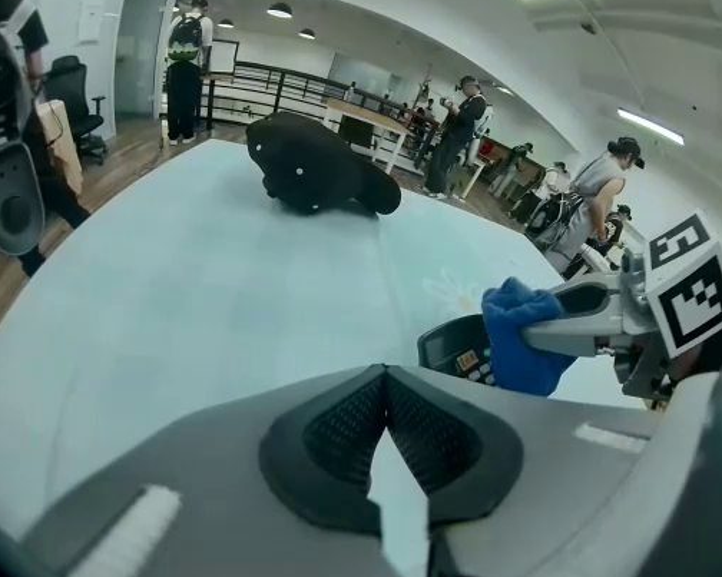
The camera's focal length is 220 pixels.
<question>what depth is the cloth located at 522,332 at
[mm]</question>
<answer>Its depth is about 170mm.</answer>
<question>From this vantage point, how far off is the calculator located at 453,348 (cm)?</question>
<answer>Somewhere near 21.1cm.</answer>
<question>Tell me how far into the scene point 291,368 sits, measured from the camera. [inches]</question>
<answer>Close to 7.7in.</answer>
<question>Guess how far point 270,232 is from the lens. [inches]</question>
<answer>Close to 11.8in.</answer>
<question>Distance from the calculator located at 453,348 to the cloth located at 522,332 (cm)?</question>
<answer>I'd say 7.0cm.</answer>
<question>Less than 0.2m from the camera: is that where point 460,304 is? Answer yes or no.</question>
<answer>no</answer>
